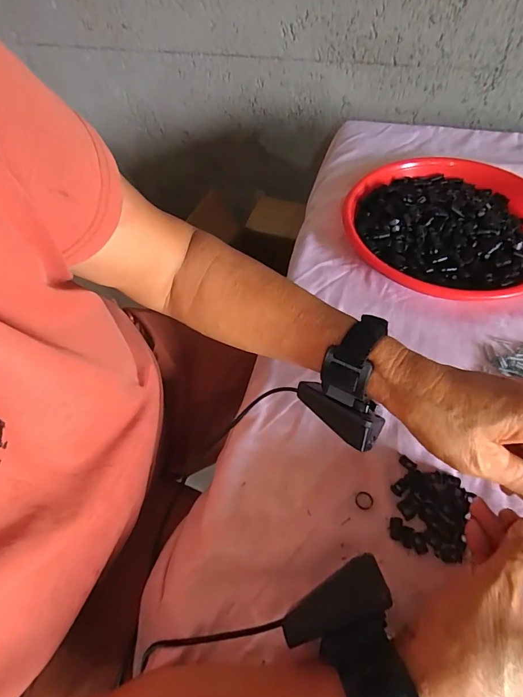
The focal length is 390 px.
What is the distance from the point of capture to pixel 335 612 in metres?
0.27

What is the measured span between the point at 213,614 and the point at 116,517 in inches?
3.84

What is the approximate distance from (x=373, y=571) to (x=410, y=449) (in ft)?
0.37

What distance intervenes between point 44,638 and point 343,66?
94.2 centimetres

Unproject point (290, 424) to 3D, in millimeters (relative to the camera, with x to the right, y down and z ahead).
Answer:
(27, 69, 375)

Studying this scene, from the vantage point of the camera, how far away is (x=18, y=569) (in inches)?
8.91

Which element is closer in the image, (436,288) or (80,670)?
(80,670)

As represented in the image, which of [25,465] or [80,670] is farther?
[80,670]

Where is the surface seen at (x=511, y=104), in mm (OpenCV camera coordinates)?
(492, -483, 733)

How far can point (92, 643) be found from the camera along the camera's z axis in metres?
0.34

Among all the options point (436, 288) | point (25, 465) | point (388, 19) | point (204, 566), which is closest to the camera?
point (25, 465)

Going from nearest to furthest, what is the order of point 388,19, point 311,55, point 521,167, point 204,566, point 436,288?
point 204,566
point 436,288
point 521,167
point 388,19
point 311,55

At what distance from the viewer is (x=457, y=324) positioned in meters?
0.42

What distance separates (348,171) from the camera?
567mm

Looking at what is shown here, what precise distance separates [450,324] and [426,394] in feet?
0.63

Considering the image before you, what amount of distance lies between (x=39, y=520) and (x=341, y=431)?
0.21 metres

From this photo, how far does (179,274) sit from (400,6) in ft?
2.29

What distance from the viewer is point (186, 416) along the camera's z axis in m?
0.47

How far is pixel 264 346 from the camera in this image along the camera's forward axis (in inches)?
12.96

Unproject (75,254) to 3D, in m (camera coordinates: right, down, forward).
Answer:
(-0.127, -0.065, 0.264)

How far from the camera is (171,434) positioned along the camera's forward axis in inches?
18.30

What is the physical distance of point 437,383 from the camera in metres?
0.26

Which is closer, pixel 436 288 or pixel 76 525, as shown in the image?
pixel 76 525
